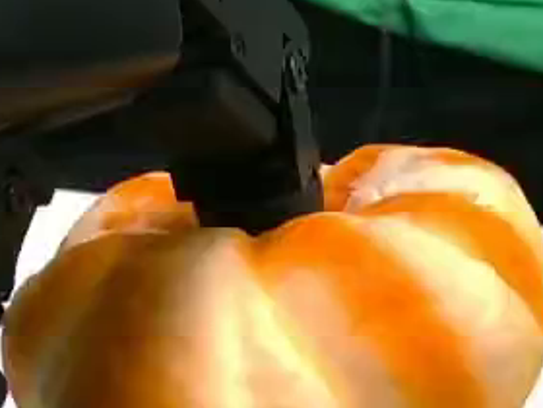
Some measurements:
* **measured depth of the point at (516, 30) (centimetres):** 65.8
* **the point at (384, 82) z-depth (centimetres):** 66.0
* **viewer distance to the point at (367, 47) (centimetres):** 65.0
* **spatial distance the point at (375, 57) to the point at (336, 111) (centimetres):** 5.3
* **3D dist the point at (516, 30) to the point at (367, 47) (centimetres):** 12.2
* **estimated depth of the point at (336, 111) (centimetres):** 66.4
